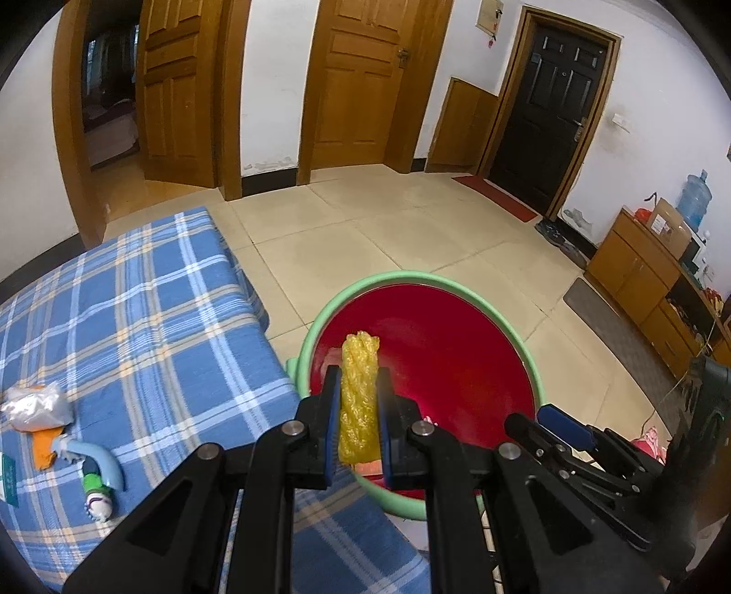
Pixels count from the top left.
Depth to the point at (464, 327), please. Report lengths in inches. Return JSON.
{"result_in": 12.8}
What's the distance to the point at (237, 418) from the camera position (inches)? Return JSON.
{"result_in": 6.3}
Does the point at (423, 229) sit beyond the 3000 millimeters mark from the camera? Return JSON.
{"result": false}
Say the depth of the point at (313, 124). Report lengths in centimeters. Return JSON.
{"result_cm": 136.4}
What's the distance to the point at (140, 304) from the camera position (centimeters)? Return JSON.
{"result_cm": 20.0}
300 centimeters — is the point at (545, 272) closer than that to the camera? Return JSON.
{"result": true}
